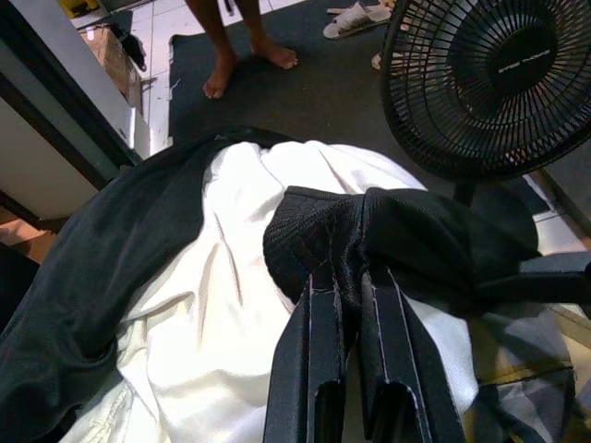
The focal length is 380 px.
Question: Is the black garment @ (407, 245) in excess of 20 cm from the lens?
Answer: no

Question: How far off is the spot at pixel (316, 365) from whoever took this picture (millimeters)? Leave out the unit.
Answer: 72

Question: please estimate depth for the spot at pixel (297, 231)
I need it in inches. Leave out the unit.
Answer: 5.4

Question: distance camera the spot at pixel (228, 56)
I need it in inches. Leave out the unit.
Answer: 51.4

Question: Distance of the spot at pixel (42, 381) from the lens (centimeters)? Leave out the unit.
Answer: 19.3

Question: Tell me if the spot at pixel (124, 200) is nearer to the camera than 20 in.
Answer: yes

